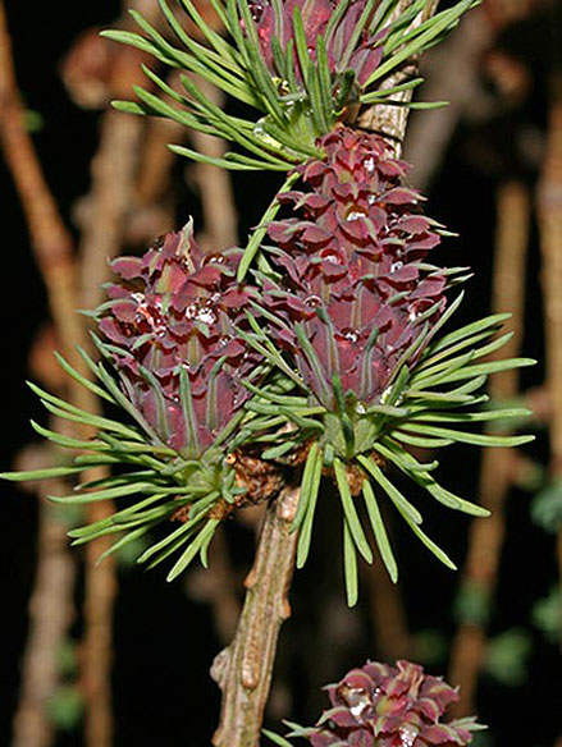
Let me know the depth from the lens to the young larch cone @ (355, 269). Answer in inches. 6.3 inches.
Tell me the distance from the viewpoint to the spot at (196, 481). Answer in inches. 6.8 inches.
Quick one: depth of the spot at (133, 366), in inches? 6.6 inches.
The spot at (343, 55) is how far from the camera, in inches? 6.5 inches.
